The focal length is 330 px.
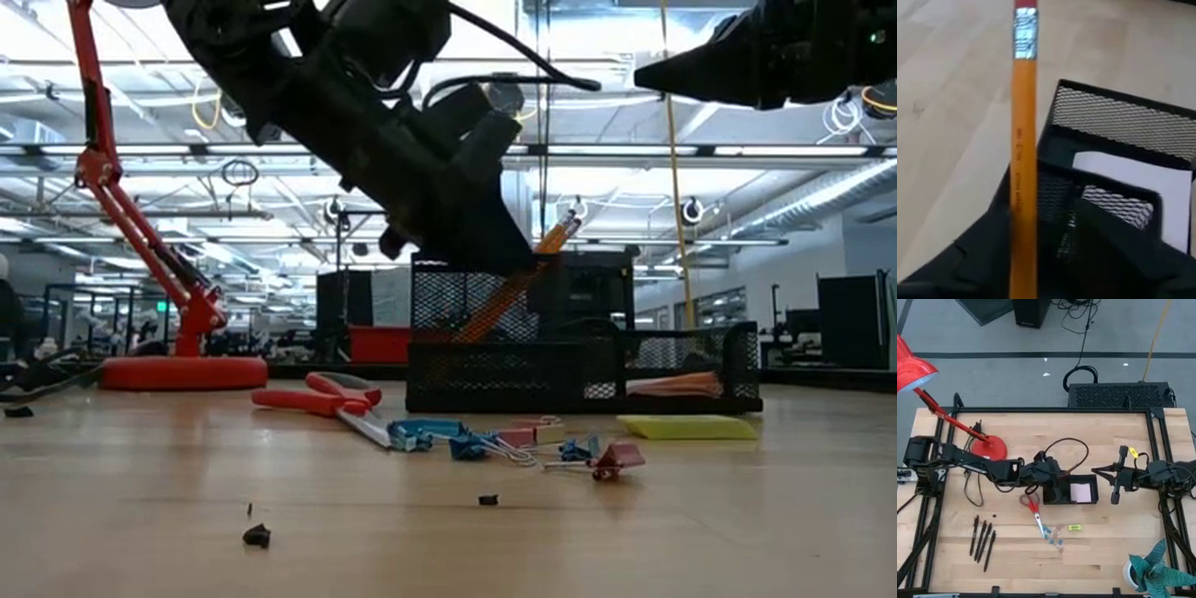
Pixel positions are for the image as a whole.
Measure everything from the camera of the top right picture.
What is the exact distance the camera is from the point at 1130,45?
0.32 metres

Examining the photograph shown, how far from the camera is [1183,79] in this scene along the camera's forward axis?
0.29 metres

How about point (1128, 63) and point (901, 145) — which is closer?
point (901, 145)

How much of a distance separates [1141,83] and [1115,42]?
56mm

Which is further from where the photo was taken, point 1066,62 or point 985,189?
point 1066,62

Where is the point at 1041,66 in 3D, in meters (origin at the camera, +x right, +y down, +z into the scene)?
(-0.005, -0.072, 0.289)

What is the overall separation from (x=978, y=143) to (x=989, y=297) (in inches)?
6.89

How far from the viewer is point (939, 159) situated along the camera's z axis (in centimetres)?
22.2

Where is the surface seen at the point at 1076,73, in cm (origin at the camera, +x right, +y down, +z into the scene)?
(2.5, -6.5, 28.8)

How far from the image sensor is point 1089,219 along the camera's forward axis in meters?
0.09

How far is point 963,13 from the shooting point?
0.33m

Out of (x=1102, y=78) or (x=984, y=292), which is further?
(x=1102, y=78)

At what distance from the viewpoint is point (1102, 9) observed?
35.1 cm

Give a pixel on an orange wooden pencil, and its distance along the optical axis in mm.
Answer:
[1025,140], 96 mm

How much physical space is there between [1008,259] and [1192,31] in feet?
1.06

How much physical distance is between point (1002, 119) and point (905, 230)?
0.10 metres

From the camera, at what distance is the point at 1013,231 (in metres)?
0.09

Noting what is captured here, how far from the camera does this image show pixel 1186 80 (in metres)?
0.29
